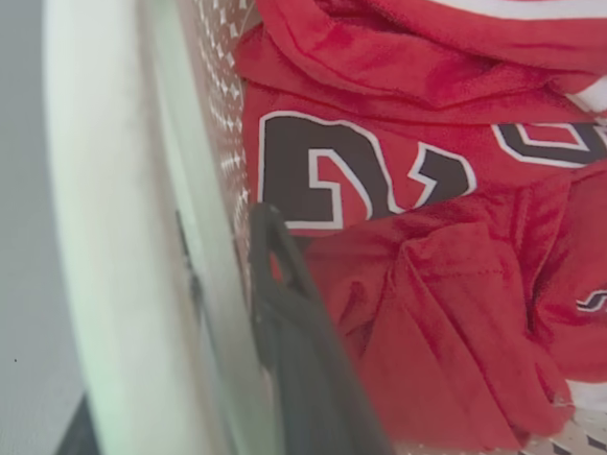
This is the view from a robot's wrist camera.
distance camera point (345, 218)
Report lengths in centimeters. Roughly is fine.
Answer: Maybe 21 cm.
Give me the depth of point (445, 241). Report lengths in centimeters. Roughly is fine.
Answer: Depth: 23 cm.
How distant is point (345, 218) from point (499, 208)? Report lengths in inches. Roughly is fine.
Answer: About 3 in.
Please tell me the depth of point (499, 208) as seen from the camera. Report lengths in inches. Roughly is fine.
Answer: Roughly 9 in.
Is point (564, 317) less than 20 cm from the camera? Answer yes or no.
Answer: No
